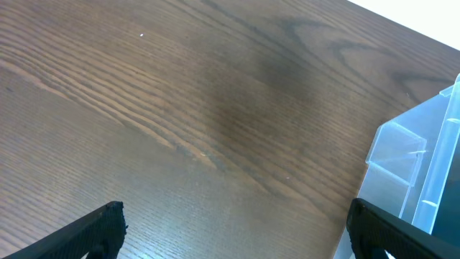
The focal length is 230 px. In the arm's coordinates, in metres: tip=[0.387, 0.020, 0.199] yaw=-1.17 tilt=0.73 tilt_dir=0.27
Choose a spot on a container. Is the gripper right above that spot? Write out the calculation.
Container: at (410, 159)
Spot straight below the gripper: (209, 199)
Gap right in the image: about 0.284 m
Gap up in the image: about 0.058 m
Image right, in the arm's axes = (cos(yaw), sin(yaw)) = (cos(-1.17), sin(-1.17)) = (0.390, -0.921)
Image up, in the arm's axes = (-sin(yaw), cos(yaw)) = (0.921, 0.390)
Move = gap right * image right + gap up * image up = 0.284 * (0.390, -0.921) + 0.058 * (0.921, 0.390) = (0.164, -0.239) m
Goal = tip + move = (0.387, 0.020) + (0.164, -0.239) = (0.551, -0.219) m
Length of the move = sqrt(0.164^2 + (-0.239)^2) = 0.290 m
Lined up (within 0.02 m)? 0.290 >= 0.02, so no
